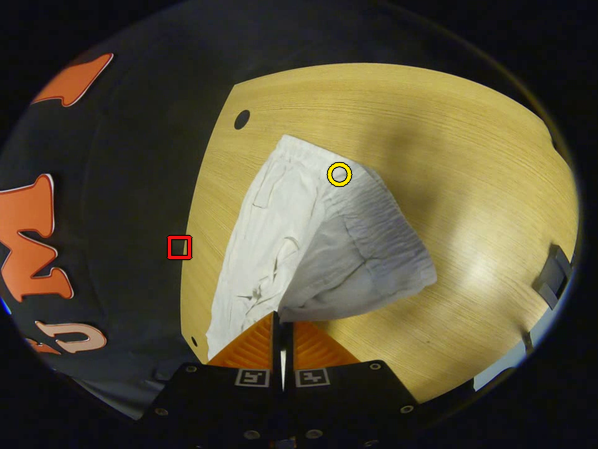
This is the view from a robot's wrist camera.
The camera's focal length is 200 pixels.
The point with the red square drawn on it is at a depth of 53.9 centimeters.
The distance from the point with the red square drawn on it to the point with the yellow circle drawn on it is 54.6 centimeters.
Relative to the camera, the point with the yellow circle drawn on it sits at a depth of 21.7 centimeters.
